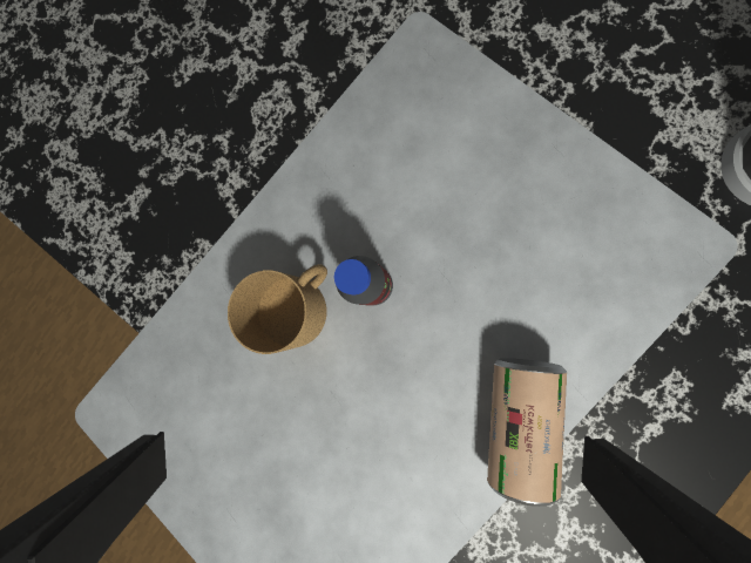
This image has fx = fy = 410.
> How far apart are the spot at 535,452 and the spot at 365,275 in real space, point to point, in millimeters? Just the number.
216
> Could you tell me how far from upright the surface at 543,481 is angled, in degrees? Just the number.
70
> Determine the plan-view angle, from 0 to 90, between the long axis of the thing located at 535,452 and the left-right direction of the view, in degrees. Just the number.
85
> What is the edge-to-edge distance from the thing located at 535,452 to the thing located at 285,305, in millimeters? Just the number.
186
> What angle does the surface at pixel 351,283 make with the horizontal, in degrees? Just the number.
0
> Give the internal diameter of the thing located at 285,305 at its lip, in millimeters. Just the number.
79
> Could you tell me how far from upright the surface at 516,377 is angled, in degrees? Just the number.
60
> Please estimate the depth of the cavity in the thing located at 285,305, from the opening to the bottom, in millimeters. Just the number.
67
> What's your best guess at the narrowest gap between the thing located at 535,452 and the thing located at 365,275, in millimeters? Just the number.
127
